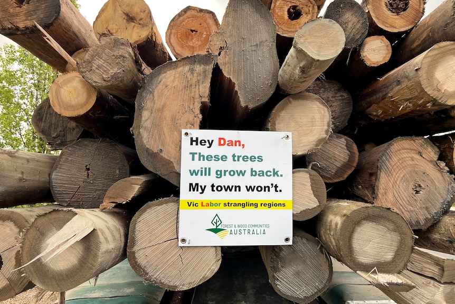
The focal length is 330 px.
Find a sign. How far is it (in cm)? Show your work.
Position in the image: (235, 187)
Edges: (225, 245), (246, 131)
Apparent size = sqrt((246 - 225)**2 + (245 - 131)**2) = 116 px
Actual size ~ 61.6 cm
Depth = focal length * actual size / apparent size = 330 * 61.6 / 116 = 175.2 cm
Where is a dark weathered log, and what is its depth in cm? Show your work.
Position in the image: (177, 114)
Edges: (150, 170), (191, 56)
Apparent size = sqrt((191 - 150)**2 + (170 - 56)**2) = 121 px
Actual size ~ 64.8 cm
Depth = focal length * actual size / apparent size = 330 * 64.8 / 121 = 176.7 cm
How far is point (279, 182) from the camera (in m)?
1.79
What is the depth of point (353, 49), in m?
2.24
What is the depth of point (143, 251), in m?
1.59
